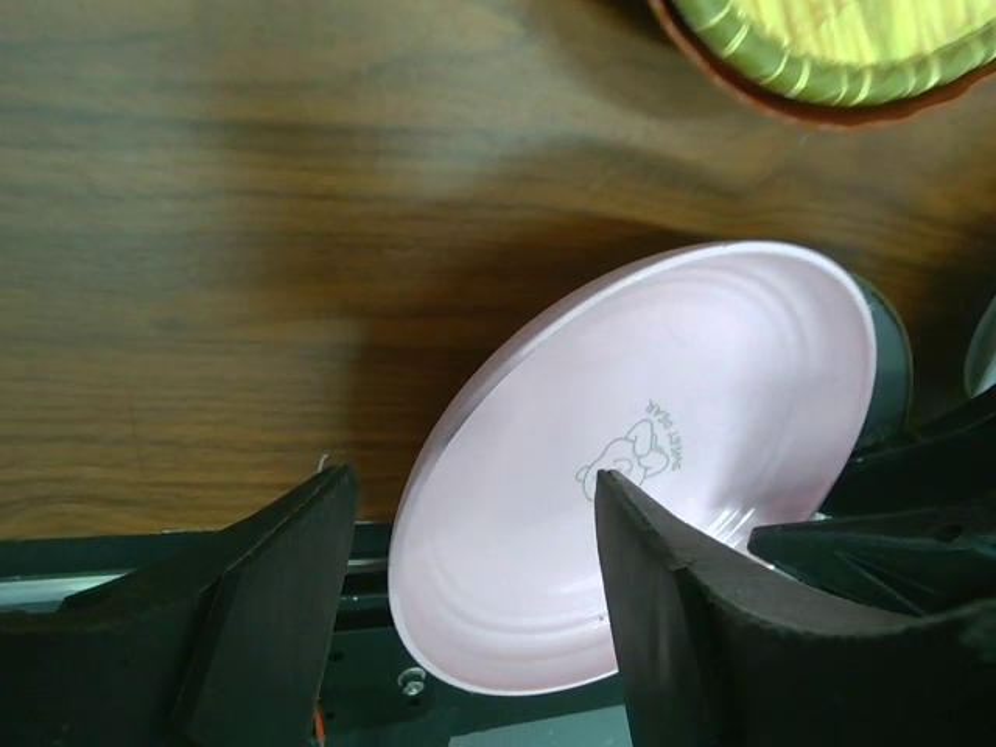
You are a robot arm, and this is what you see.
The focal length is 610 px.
> To get to the woven yellow plate at (831, 53), what vertical direction in the photo does the pink plate at (707, 372) need to move in?
Up.
> Would the fingers be to the left of the pink plate at (707, 372) in this picture?
Yes.
> Does moving the pink plate at (707, 372) to where the woven yellow plate at (831, 53) is mean moving it farther from the camera or closer to the camera?
Closer.
